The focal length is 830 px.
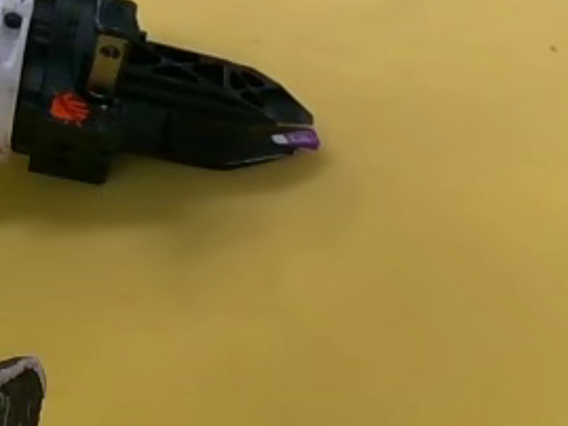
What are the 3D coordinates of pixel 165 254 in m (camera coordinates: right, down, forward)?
(-0.041, 0.015, 0.291)

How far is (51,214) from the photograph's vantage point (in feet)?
0.990

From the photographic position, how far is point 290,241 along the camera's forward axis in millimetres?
302

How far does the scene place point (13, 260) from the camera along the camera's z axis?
283 mm

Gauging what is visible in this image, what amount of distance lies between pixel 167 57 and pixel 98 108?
0.038 meters

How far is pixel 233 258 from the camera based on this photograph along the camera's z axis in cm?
29.3

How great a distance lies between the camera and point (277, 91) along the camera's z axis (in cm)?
33.2

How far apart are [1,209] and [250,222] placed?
0.090m

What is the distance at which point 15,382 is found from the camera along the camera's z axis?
0.092 meters

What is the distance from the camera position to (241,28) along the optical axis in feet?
1.379

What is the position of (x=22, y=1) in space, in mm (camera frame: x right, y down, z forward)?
(-83, -67, 271)

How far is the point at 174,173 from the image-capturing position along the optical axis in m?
0.325

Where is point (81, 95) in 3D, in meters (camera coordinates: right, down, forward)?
(-0.068, -0.039, 0.284)

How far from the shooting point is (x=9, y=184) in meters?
0.312
